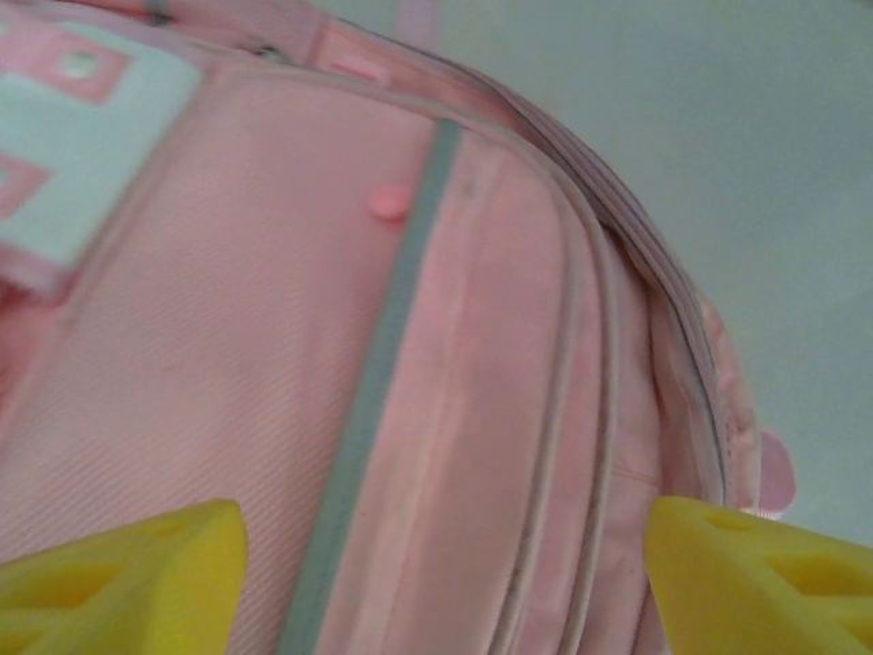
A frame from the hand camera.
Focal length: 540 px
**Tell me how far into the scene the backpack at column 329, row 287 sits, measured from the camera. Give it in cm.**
17.3 cm

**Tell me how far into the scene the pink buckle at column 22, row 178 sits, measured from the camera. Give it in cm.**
17.5 cm

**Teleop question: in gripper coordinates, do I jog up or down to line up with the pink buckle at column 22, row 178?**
Up

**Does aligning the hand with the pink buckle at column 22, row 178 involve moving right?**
No

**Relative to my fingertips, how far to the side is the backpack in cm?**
3.8 cm to the left

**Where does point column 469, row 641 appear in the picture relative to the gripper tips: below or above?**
Below

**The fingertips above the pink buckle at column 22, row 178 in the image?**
No

